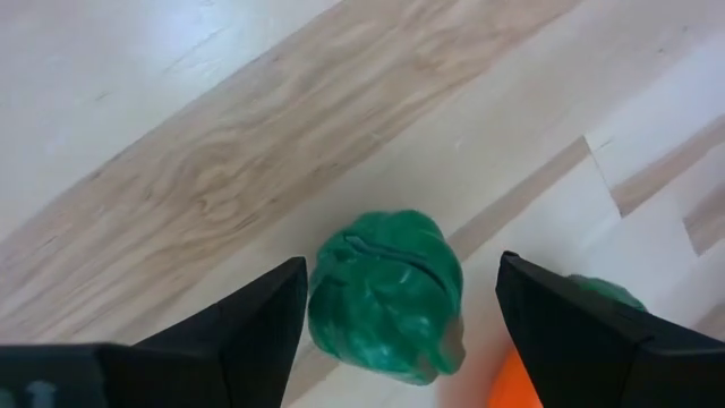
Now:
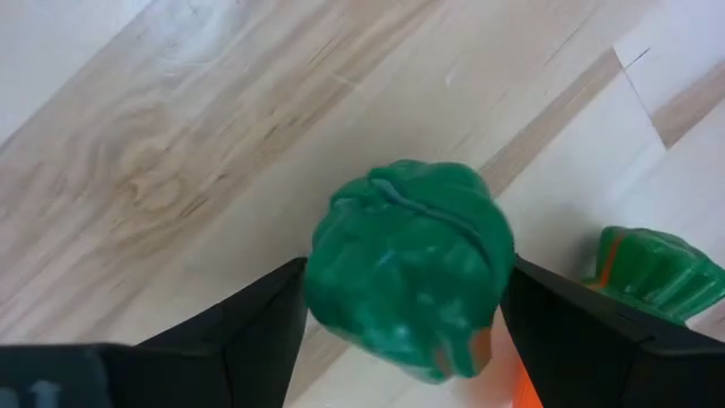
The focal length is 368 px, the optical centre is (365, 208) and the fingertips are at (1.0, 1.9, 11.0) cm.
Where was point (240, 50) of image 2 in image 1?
[304, 107]
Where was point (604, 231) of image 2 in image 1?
[569, 277]
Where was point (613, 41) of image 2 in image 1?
[585, 131]
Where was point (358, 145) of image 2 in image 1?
[381, 189]
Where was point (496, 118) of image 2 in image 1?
[490, 180]
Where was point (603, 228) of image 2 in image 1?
[568, 274]
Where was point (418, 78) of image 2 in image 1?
[434, 142]
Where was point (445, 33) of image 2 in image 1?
[458, 111]
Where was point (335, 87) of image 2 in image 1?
[371, 143]
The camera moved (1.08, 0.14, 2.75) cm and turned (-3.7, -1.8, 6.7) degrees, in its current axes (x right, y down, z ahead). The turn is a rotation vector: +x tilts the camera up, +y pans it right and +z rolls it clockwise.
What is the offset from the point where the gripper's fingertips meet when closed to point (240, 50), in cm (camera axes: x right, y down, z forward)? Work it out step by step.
Match in image 1: (304, 107)
Lens distortion: small
Corrected for the turn = (304, 107) rotated by (3.7, 1.8, -6.7) degrees = (302, 89)
Disparity in x = 302 - 240 = 62 px
Pixels from centre = 302 - 365 = -63 px
Depth = (focal length * move right - pixels from centre * move ahead) / disparity = (368 * 1.08 - (-63) * 2.75) / 62 = (397.44 - (-173.25)) / 62 = 570.69 / 62 = 9.2 cm
Right of the camera = (x - centre x) * depth / focal length = (240 - 365) * 9.2 / 368 = -3.1 cm
Down from the camera = (y - centre y) * depth / focal length = (50 - 208) * 9.2 / 368 = -3.9 cm
Offset = (right, down, depth) - fingertips = (-3.1, -3.9, 9.2) - (1.0, 1.9, 11.0) = (-4.1, -5.8, -1.8) cm
Is that point where the fingertips would close? no
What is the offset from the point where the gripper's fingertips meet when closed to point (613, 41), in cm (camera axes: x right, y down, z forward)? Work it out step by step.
Match in image 1: (585, 131)
Lens distortion: small
Corrected for the turn = (585, 131) rotated by (3.7, 1.8, -6.7) degrees = (593, 77)
Disparity in y = 77 - 41 = 36 px
Pixels from centre = 77 - 208 = -131 px
Depth = (focal length * move down - pixels from centre * move ahead) / disparity = (368 * 0.14 - (-131) * 2.75) / 36 = (51.52 - (-360.25)) / 36 = 411.77 / 36 = 11.4 cm
Right of the camera = (x - centre x) * depth / focal length = (613 - 365) * 11.4 / 368 = 7.7 cm
Down from the camera = (y - centre y) * depth / focal length = (41 - 208) * 11.4 / 368 = -5.2 cm
Offset = (right, down, depth) - fingertips = (7.7, -5.2, 11.4) - (1.0, 1.9, 11.0) = (6.7, -7.1, 0.4) cm
Is that point where the fingertips would close? no
